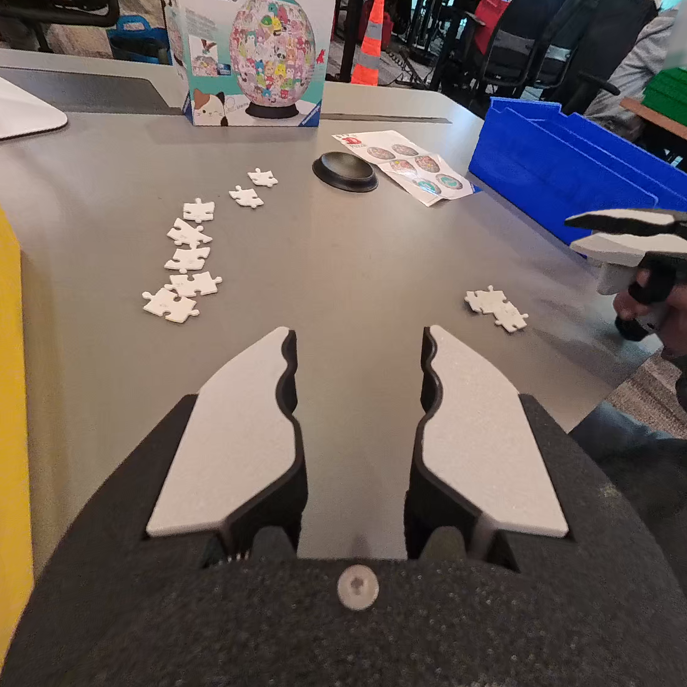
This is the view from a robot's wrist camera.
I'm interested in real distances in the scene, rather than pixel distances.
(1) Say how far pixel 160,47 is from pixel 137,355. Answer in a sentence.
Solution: My estimate is 2197 millimeters.
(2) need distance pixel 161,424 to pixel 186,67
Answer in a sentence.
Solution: My estimate is 492 millimeters.
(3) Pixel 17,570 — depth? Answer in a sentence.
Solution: It's roughly 140 millimeters from the lens.
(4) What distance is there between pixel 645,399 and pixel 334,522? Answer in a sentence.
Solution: My estimate is 1690 millimeters.
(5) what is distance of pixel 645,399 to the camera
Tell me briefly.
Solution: Roughly 1310 millimeters.
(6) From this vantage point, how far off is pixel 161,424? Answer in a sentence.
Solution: Its depth is about 83 millimeters.
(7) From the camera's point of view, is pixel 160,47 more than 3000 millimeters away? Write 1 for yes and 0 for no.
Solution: 0
